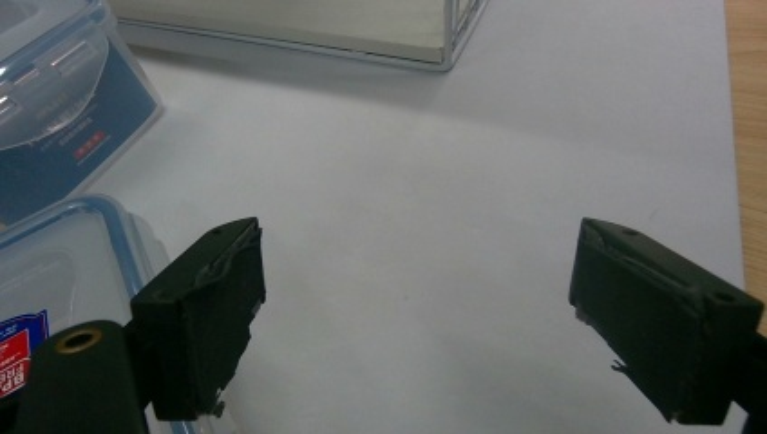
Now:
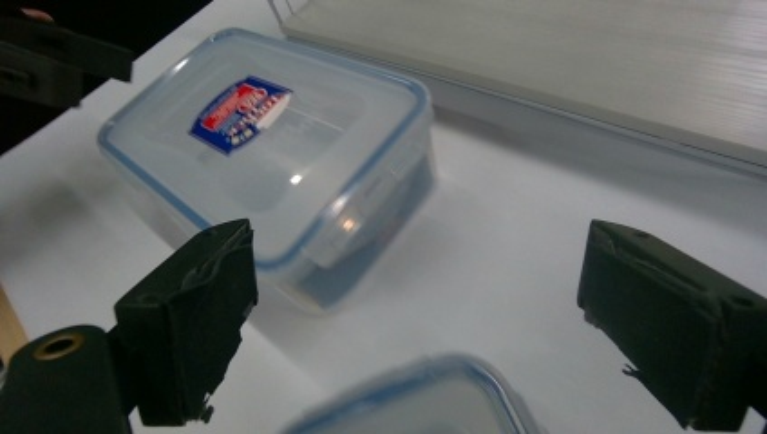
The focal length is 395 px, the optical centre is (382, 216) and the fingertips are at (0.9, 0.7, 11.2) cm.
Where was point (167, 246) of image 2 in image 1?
out of view
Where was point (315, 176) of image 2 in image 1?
out of view
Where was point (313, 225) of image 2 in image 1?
out of view
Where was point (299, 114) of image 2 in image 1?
out of view
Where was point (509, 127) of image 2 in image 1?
[234, 60]
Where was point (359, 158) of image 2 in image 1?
[10, 49]
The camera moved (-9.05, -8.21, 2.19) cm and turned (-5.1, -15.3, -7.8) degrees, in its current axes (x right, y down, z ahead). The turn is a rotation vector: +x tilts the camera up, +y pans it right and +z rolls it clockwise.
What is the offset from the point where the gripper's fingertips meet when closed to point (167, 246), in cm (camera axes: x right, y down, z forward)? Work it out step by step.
In image 1: out of view, so can't triangulate
Depth ≈ 27.6 cm
Right of the camera ≈ -15.2 cm
Down from the camera ≈ 2.1 cm
Offset = (right, down, depth) - fingertips = (-15.2, 2.1, 27.6) - (0.9, 0.7, 11.2) = (-16.1, 1.4, 16.4) cm
Between the fingers? no
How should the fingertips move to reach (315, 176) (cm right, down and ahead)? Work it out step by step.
In image 1: out of view, so can't triangulate
Depth ≈ 18.1 cm
Right of the camera = (x - centre x) * depth / focal length = (315 - 382) * 18.1 / 395 = -3.1 cm
Down from the camera = (y - centre y) * depth / focal length = (176 - 216) * 18.1 / 395 = -1.8 cm
Offset = (right, down, depth) - fingertips = (-3.1, -1.8, 18.1) - (0.9, 0.7, 11.2) = (-4.0, -2.5, 6.9) cm
Between the fingers? no
